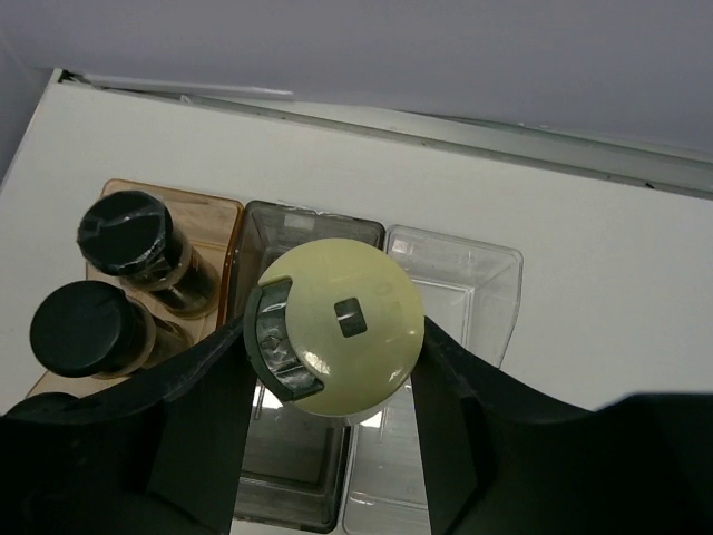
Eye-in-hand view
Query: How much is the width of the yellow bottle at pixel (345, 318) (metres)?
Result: About 0.047 m.
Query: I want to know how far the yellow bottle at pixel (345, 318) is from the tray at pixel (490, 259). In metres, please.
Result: Just about 0.228 m.
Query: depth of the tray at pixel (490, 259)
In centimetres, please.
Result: Roughly 31.7 cm.
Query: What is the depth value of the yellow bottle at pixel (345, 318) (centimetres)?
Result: Somewhere near 11.5 cm.
